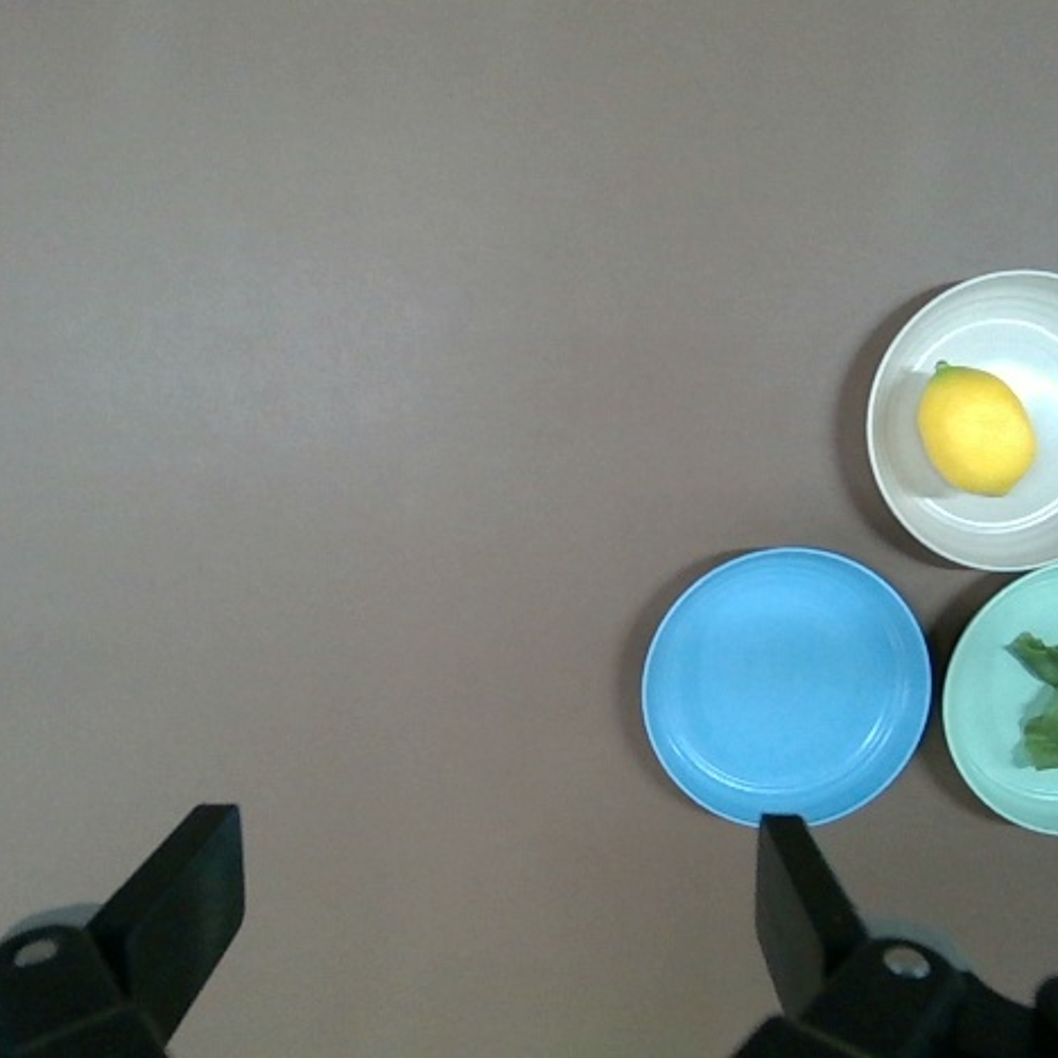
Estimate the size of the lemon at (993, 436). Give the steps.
True span ≈ 7.4 cm
Opposite edges: (919, 412), (1037, 451)
Span in pixels = √((1037 - 919)² + (451 - 412)²) = 124 px
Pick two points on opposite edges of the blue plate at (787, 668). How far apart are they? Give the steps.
True span ≈ 19.6 cm
Opposite edges: (643, 686), (930, 686)
Span in pixels = 930 - 643 = 287 px
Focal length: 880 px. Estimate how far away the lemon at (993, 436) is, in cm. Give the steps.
Depth = focal length × true span / span in pixels = 880 × 7.4 / 124 = 52.5 cm
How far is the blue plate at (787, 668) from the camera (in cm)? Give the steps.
Depth = focal length × true span / span in pixels = 880 × 19.6 / 287 = 60.1 cm
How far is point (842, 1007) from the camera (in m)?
0.095
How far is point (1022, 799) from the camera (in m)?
0.614
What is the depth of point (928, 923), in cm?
64.0
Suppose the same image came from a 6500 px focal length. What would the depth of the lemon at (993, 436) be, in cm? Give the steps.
Depth = focal length × true span / span in pixels = 6500 × 7.4 / 124 = 387.9 cm
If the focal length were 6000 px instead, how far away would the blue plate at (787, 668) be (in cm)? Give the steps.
Depth = focal length × true span / span in pixels = 6000 × 19.6 / 287 = 409.8 cm
